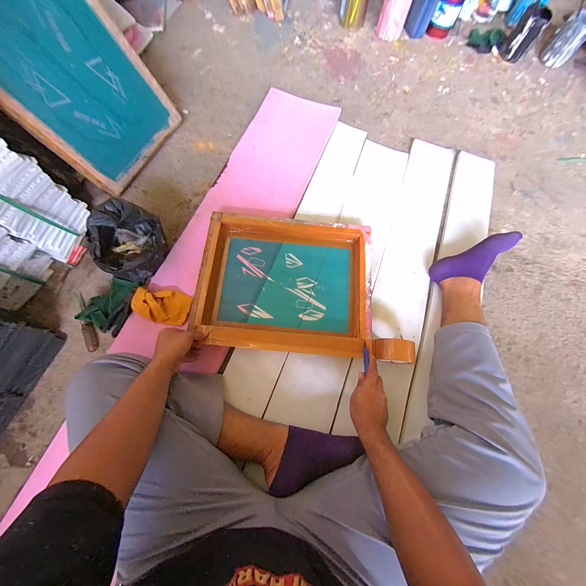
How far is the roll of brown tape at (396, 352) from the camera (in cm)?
61.4
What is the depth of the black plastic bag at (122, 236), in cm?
63.9
